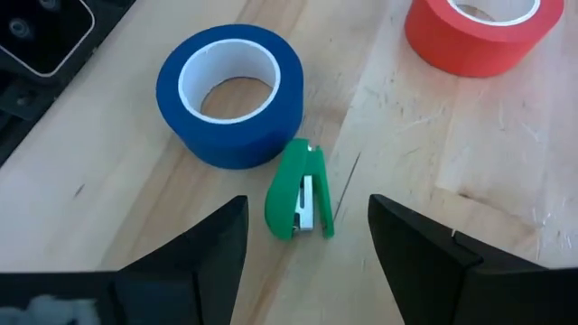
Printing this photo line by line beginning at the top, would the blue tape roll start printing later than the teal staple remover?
no
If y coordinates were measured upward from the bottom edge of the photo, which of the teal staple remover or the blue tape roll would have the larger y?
the blue tape roll
